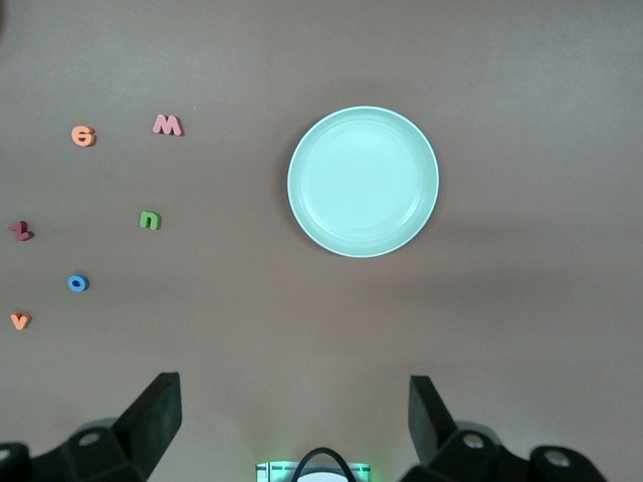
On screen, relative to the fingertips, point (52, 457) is lower.
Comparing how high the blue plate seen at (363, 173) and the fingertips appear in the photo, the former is higher.
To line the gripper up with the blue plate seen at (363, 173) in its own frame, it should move 7 cm right and 11 cm up.
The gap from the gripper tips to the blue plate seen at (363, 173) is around 40 cm.
